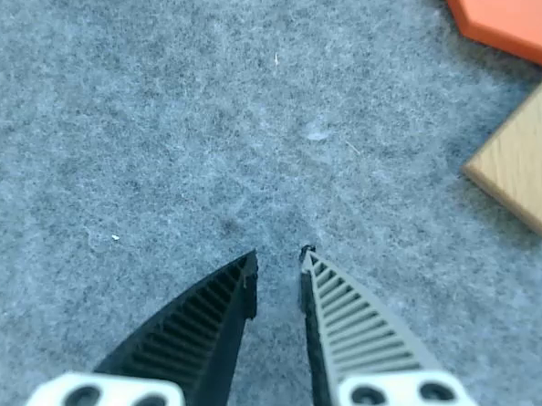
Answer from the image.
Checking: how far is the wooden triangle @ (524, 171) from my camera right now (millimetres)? Close to 120 mm.
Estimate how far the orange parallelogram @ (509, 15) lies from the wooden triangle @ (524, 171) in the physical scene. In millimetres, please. Approximately 47 mm.
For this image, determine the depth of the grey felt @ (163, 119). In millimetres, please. Around 148 mm.
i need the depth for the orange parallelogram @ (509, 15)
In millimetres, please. It's about 124 mm away.
